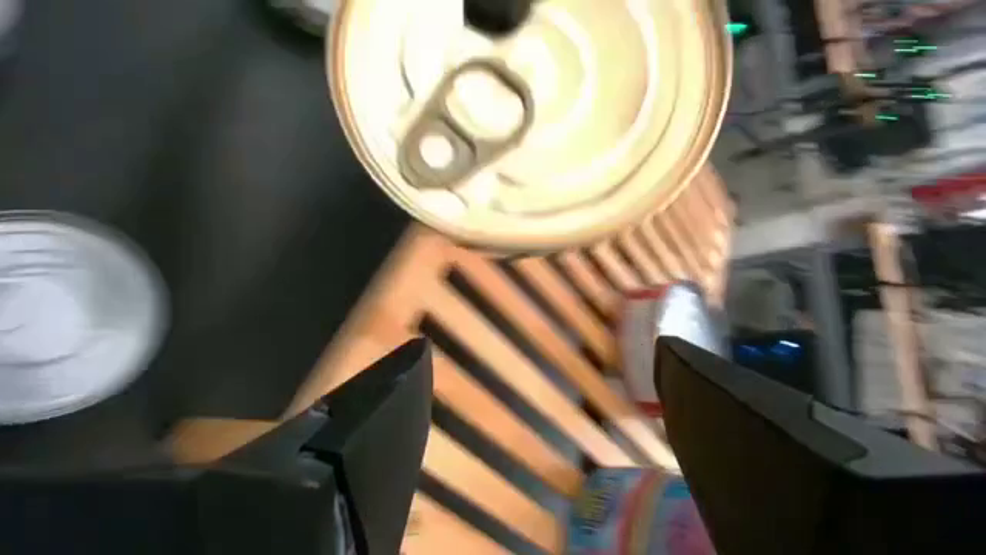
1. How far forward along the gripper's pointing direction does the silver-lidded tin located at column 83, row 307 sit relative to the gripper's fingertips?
roughly 10.1 centimeters
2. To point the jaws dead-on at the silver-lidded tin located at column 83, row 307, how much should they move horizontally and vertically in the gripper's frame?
18.7 centimeters to the left and 3.2 centimeters down
